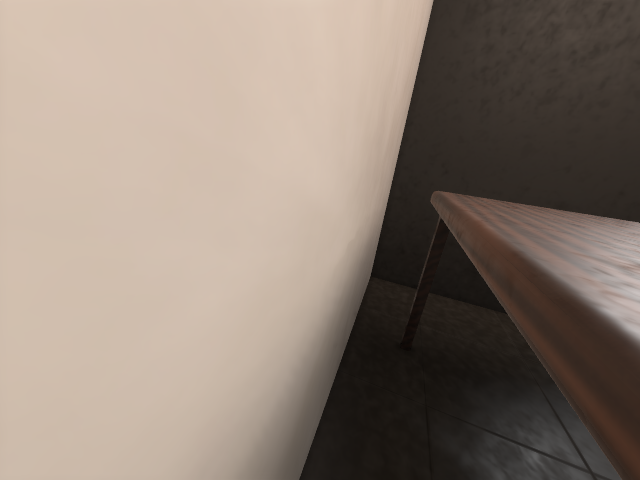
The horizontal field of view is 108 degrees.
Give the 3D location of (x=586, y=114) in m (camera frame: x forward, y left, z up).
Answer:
(1.192, -1.362, 0.642)

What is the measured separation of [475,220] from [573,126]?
56.78 inches

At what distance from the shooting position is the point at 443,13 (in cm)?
127.2

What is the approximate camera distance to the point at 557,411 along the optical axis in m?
0.932

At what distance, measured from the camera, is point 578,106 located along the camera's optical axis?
47.01 inches

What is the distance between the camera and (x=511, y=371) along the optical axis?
1099 millimetres

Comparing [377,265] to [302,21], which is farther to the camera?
[377,265]

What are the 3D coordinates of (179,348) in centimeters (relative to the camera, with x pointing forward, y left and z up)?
(11.1, 6.7, -5.2)

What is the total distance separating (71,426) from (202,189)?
0.091 metres

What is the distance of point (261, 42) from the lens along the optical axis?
0.115m

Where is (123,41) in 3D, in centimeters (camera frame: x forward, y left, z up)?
(6.5, 5.5, 5.5)

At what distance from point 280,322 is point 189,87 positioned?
198mm

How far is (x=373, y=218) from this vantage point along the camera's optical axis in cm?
91.9

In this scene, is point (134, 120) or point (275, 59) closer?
point (134, 120)

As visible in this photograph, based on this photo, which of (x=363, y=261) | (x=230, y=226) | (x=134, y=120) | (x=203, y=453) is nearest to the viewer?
(x=134, y=120)

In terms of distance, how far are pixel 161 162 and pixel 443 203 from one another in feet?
2.412

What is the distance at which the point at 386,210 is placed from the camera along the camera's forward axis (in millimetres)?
1659

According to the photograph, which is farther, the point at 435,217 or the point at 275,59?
the point at 435,217

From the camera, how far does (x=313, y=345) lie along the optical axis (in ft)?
1.319

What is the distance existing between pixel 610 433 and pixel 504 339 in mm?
1579

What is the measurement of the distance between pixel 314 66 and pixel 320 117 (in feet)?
0.126

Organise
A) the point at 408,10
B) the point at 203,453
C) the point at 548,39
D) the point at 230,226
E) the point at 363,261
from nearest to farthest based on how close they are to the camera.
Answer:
1. the point at 230,226
2. the point at 203,453
3. the point at 408,10
4. the point at 363,261
5. the point at 548,39

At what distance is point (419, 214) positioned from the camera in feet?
5.222
